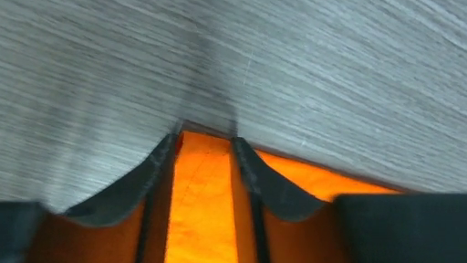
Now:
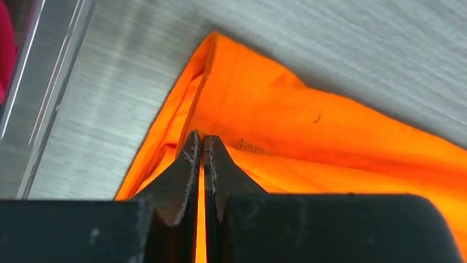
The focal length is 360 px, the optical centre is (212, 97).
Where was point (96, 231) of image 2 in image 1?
on the gripper
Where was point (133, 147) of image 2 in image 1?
out of view
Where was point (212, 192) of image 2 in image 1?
on the gripper
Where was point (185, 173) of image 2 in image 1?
on the gripper
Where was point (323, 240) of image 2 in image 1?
on the gripper
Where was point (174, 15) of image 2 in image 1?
hidden
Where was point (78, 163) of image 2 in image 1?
out of view
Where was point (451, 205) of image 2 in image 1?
out of view
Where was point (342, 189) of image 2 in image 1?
out of view
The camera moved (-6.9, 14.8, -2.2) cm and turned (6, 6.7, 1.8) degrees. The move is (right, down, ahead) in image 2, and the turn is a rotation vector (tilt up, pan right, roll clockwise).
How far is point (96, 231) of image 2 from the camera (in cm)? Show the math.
Match in image 1: it moves with the camera, so can't triangulate
Estimated depth ≈ 3.2 cm
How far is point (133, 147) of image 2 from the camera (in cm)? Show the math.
Match in image 1: out of view, so can't triangulate
Estimated depth ≈ 21.6 cm
